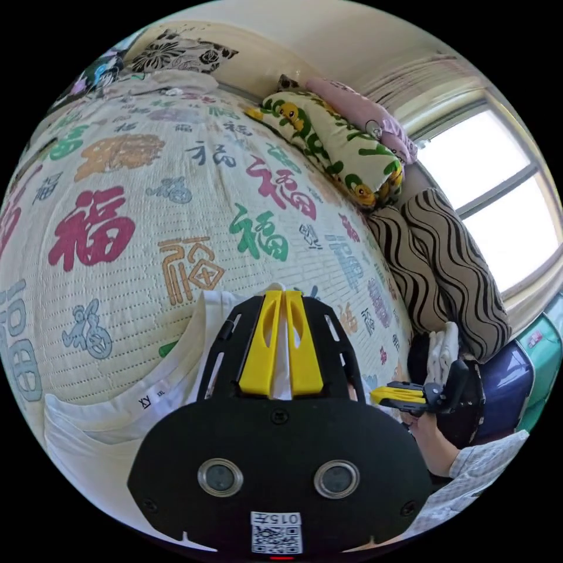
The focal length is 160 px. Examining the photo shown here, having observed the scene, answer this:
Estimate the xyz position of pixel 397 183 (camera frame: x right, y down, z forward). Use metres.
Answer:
(0.533, -0.490, 0.569)

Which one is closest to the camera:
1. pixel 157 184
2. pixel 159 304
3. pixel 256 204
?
pixel 159 304

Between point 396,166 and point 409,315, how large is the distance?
0.642 meters

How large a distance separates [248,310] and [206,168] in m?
0.249

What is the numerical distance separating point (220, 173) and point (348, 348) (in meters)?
0.288

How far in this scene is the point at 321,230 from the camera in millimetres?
336

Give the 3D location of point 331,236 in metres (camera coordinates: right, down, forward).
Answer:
(0.107, -0.116, 0.355)

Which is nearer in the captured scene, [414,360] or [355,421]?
[355,421]

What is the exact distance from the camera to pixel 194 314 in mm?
132

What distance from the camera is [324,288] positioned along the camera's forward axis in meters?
0.260

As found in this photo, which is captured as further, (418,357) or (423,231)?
(423,231)

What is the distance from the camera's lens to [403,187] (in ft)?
2.192

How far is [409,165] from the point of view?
2.058 feet

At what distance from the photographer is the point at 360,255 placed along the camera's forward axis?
0.442 metres

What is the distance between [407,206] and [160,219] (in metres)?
0.931

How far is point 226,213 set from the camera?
0.196 meters

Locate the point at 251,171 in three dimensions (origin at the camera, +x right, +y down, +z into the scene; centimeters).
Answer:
(-6.4, -22.2, 26.6)

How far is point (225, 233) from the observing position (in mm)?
184

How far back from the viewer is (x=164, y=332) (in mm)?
113

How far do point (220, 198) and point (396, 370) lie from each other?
0.554 meters

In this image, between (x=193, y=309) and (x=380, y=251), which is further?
(x=380, y=251)

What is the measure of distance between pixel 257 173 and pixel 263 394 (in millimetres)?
346

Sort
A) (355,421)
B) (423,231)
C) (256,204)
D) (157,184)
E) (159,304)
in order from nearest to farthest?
1. (355,421)
2. (159,304)
3. (157,184)
4. (256,204)
5. (423,231)
